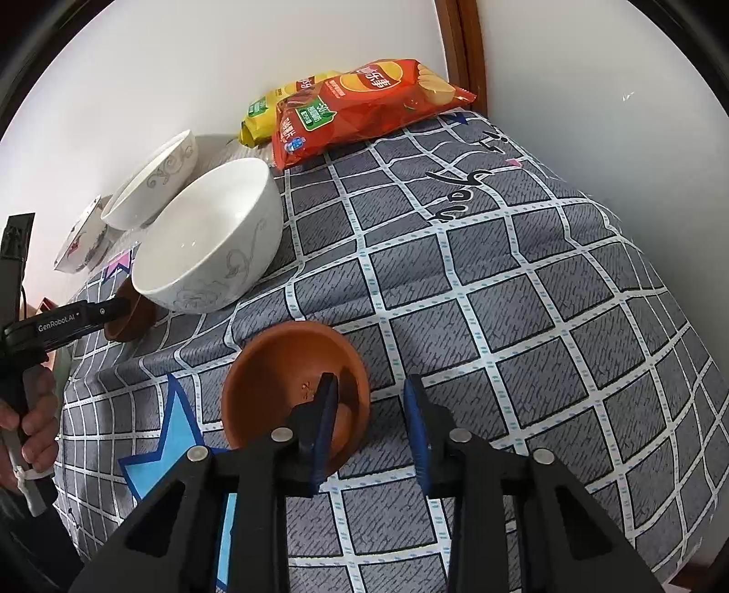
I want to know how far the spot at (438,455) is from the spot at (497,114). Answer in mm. Estimated: 512 mm.
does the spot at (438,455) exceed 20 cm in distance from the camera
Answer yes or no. no
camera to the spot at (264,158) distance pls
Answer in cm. About 29.2 cm from the camera.
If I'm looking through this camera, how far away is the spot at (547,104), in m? 0.236 m from the camera.
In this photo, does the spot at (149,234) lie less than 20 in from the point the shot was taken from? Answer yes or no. yes
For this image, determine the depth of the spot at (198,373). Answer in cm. I'd say 15.6 cm.
